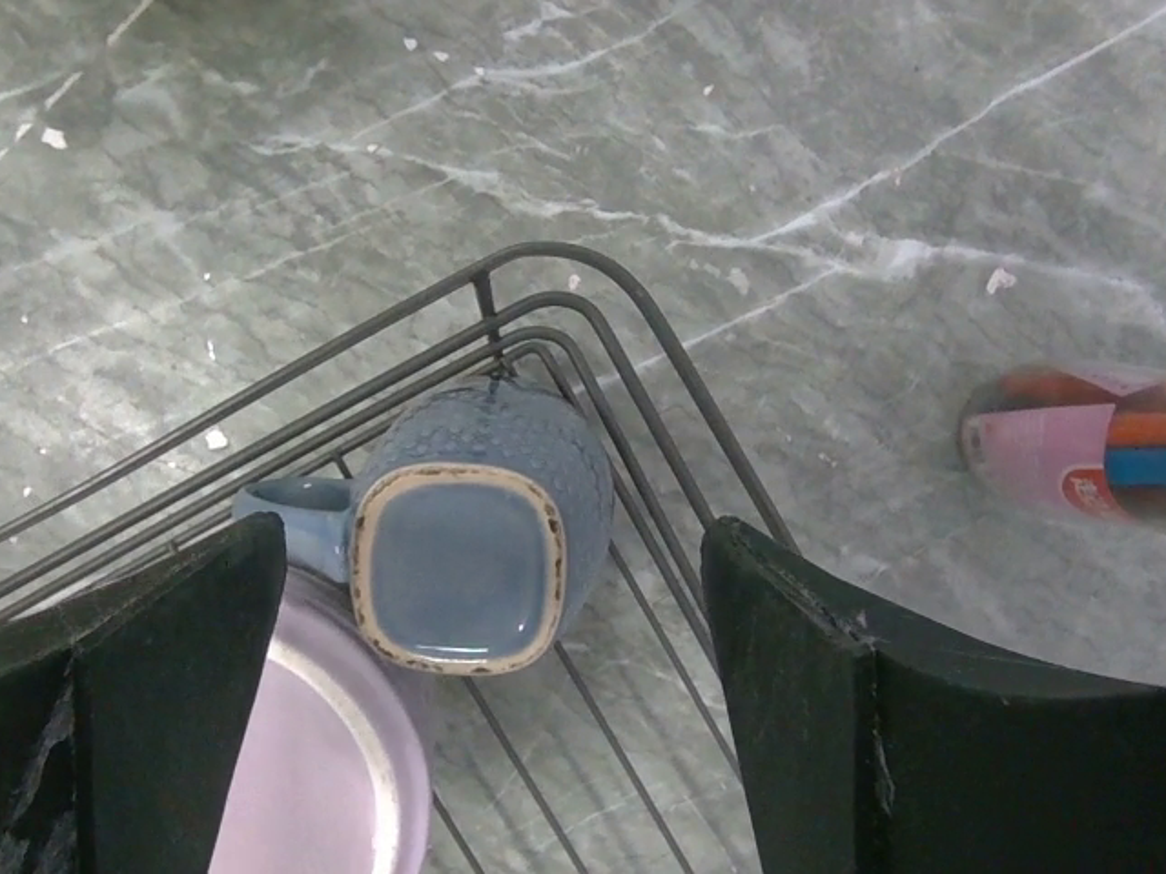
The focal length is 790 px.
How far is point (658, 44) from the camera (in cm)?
25.5
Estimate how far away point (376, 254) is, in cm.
26.1
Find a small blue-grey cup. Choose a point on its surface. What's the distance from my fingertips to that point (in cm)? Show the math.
Where the fingertips would meet: pixel (492, 532), depth ≈ 14.9 cm
Small blue-grey cup: pixel (461, 536), depth ≈ 15.2 cm
Ahead = object depth - fingertip depth = 15.2 - 14.9 = 0.3 cm
Right of the fingertips ≈ -0.6 cm
Down from the fingertips ≈ 0.1 cm
Total distance = √(ahead² + right² + down²) = √(0.3² + (-0.6)² + 0.1²) = 0.7 cm
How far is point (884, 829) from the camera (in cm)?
7.4
